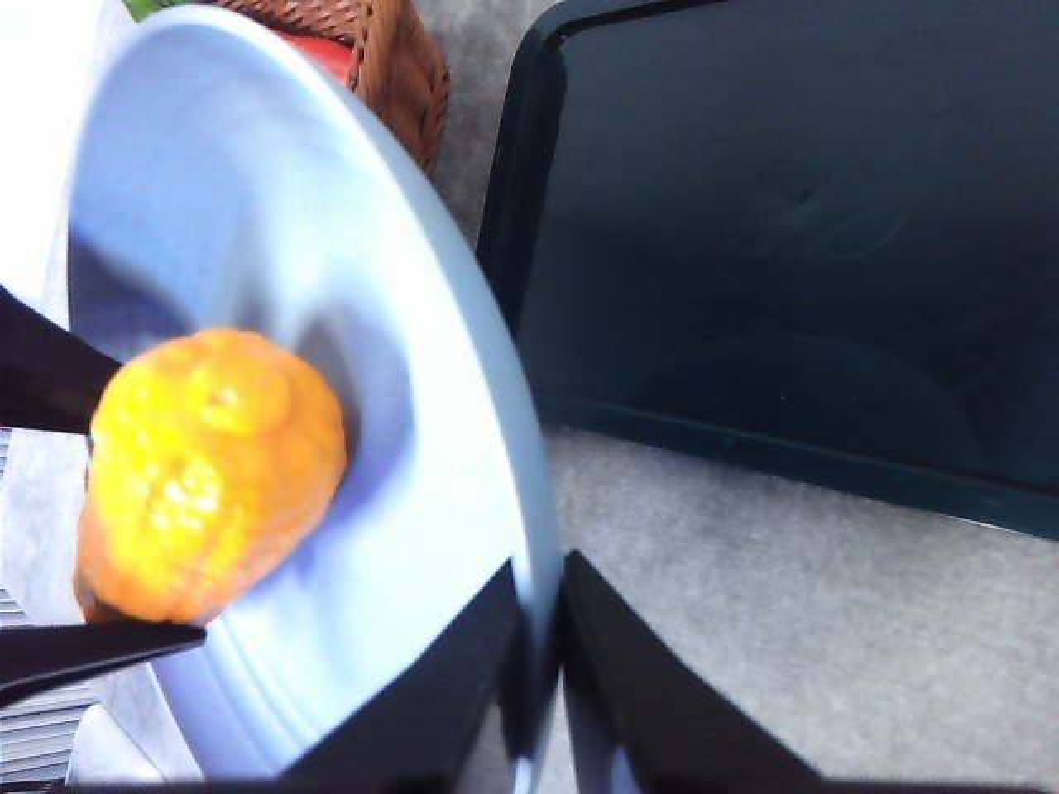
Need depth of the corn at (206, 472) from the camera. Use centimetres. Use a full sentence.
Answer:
From where the picture was taken, the corn at (206, 472) is about 13.7 cm away.
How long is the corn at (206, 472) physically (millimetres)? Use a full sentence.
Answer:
Measured end to end, the corn at (206, 472) is approximately 69 mm.
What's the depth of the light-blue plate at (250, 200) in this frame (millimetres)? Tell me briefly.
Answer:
The depth of the light-blue plate at (250, 200) is 161 mm.
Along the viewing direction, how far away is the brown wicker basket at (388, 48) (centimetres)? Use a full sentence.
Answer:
Relative to the camera, the brown wicker basket at (388, 48) sits at a depth of 28.2 cm.
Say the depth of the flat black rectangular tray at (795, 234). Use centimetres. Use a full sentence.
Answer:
From the viewpoint of this photo, the flat black rectangular tray at (795, 234) is 23.3 cm away.
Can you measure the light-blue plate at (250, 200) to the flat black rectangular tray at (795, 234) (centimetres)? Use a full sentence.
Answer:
The light-blue plate at (250, 200) and the flat black rectangular tray at (795, 234) are 15.9 cm apart.
